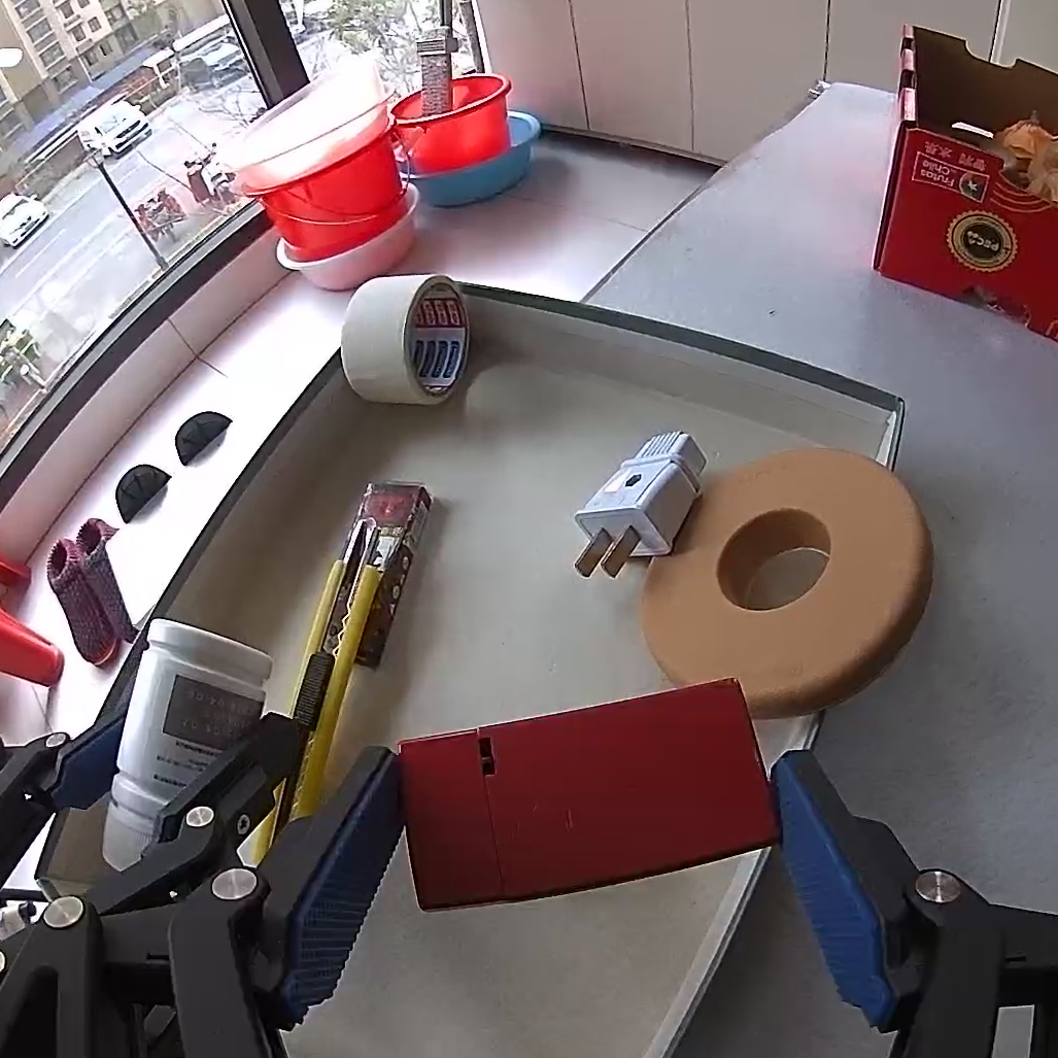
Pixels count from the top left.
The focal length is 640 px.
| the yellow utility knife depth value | 18.9 centimeters. |
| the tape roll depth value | 20.5 centimeters. |
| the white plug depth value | 17.8 centimeters. |
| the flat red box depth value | 10.9 centimeters. |
